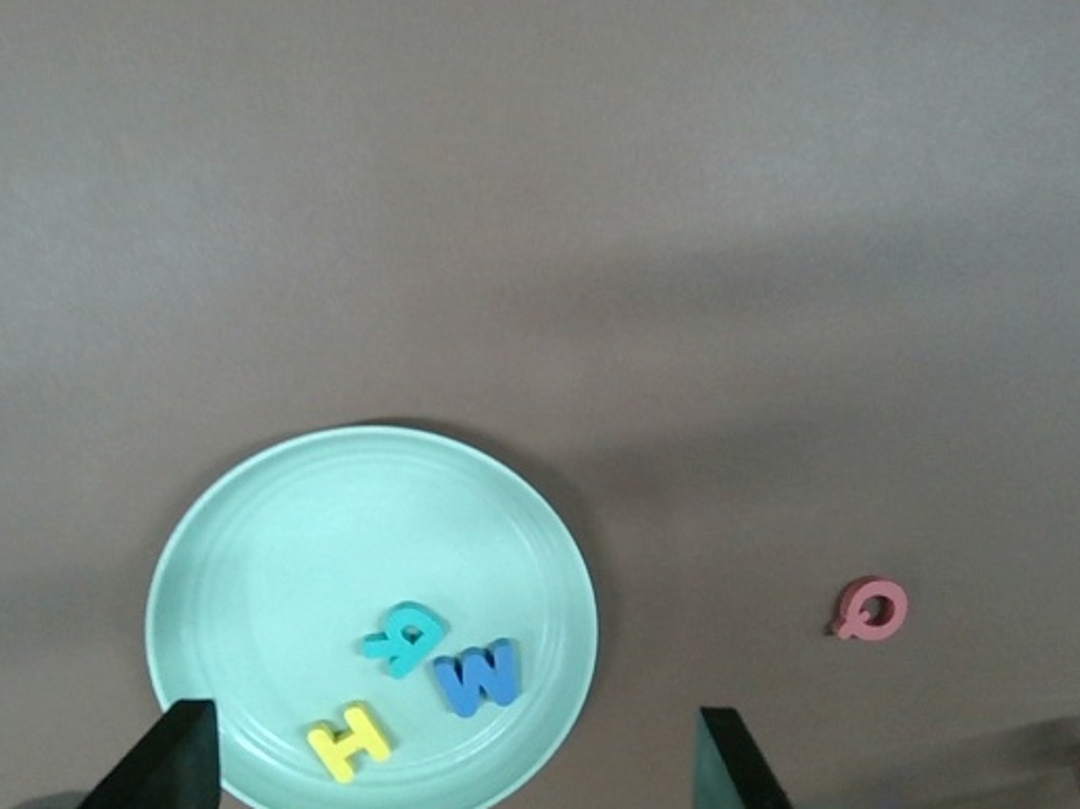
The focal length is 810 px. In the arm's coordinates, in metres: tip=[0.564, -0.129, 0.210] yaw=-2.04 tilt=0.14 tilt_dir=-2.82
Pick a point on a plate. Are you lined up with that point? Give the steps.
Plate: pixel (338, 526)
Spot straight below the gripper: (441, 493)
Gap right in the image: about -0.048 m
Gap up in the image: about -0.014 m
Image right, in the arm's axes = (cos(yaw), sin(yaw)) = (cos(-2.04), sin(-2.04)) = (-0.452, -0.892)
Image up, in the arm's axes = (-sin(yaw), cos(yaw)) = (0.892, -0.452)
Move = gap right * image right + gap up * image up = -0.048 * (-0.452, -0.892) + (-0.014) * (0.892, -0.452) = (0.009, 0.049) m
Goal = tip + move = (0.564, -0.129) + (0.009, 0.049) = (0.573, -0.080) m
Length of the move = sqrt(0.009^2 + 0.049^2) = 0.050 m
Lined up (within 0.02 m)? 0.050 >= 0.02, so no
